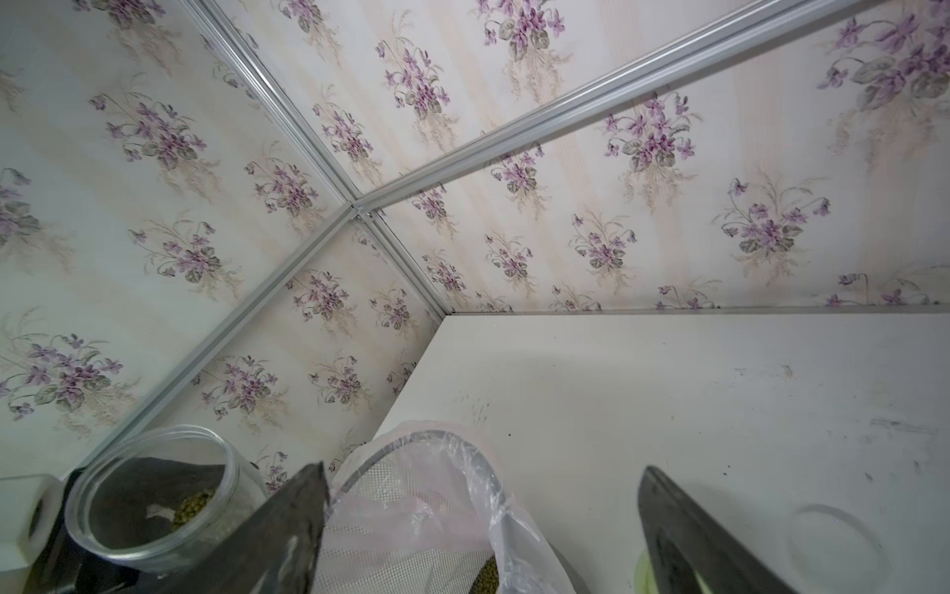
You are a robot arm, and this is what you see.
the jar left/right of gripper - Left
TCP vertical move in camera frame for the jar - Down
